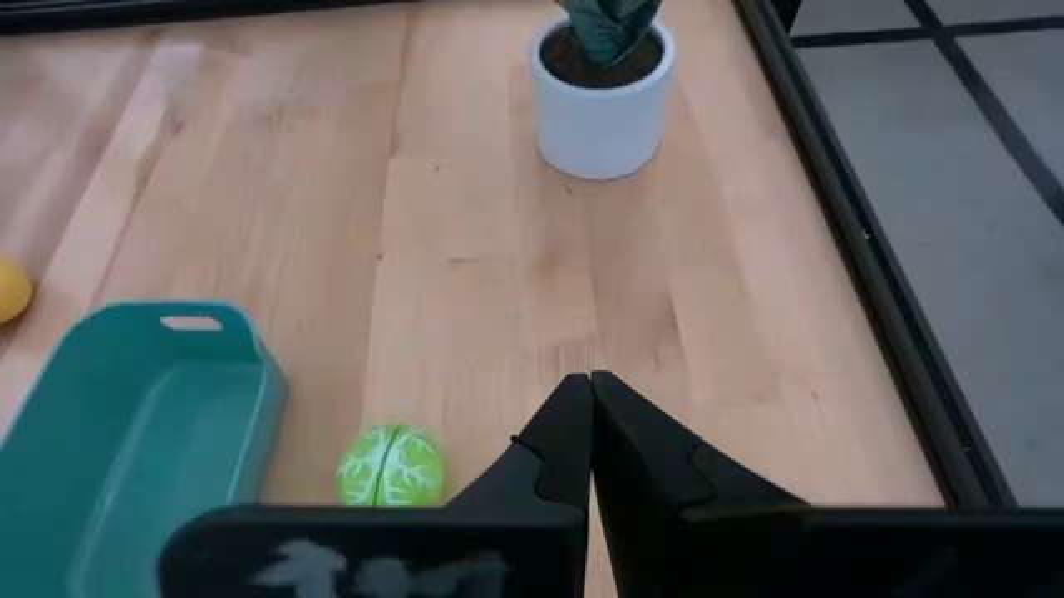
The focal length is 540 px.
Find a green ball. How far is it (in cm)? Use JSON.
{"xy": [389, 474], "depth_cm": 24.7}
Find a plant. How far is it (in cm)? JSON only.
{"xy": [607, 44], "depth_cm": 31.9}
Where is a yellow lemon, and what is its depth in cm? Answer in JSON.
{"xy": [17, 288], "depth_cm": 33.8}
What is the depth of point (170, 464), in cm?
29.3
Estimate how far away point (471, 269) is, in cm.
35.1
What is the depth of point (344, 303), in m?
0.34
